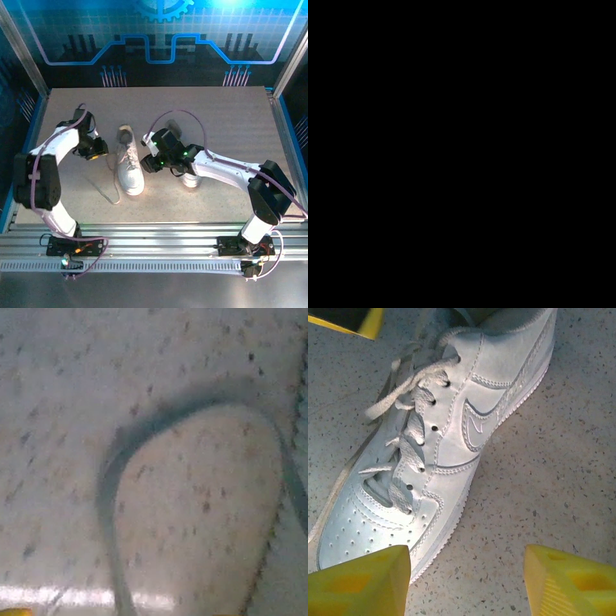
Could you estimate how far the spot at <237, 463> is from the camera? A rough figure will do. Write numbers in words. Fifteen centimetres.
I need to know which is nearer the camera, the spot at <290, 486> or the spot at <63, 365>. The spot at <63, 365>.
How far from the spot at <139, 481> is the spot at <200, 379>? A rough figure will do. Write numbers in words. Three centimetres.
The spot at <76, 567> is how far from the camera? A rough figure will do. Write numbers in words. Fifteen centimetres.
